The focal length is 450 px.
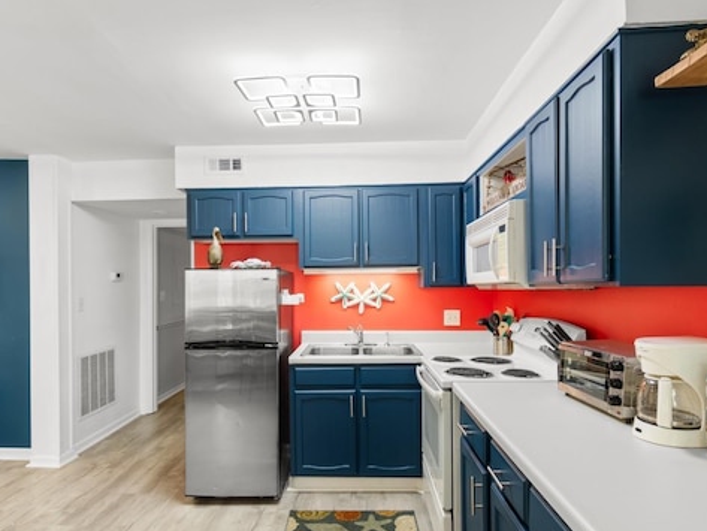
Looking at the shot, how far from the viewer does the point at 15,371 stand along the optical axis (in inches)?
138

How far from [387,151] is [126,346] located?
10.8 ft

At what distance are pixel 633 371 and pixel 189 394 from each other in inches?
98.9

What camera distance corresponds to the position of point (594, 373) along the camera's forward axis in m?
1.67

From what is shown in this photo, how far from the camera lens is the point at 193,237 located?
3.34m

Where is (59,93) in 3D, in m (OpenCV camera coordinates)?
(-1.61, -0.94, 2.41)

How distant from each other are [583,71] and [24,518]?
372 centimetres

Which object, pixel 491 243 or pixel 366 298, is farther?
pixel 366 298

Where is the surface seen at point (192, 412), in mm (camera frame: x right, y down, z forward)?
(-1078, 978, 2900)

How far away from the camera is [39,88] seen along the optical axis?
7.70ft

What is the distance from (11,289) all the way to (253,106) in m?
2.62

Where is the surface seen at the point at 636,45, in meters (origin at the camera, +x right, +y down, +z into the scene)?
(0.85, -0.66, 1.42)

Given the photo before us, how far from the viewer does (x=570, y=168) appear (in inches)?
67.1

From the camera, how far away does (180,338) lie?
18.8 ft

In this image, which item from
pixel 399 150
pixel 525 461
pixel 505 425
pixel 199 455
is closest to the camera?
pixel 525 461

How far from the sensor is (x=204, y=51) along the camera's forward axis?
2.02m

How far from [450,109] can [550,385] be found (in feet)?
5.54

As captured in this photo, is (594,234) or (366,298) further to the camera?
(366,298)

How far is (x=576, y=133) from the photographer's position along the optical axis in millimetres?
1663

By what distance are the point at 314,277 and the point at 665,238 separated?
2653 mm

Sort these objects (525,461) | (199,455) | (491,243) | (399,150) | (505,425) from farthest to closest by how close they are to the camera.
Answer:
(399,150) → (199,455) → (491,243) → (505,425) → (525,461)

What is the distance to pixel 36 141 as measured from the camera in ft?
10.4
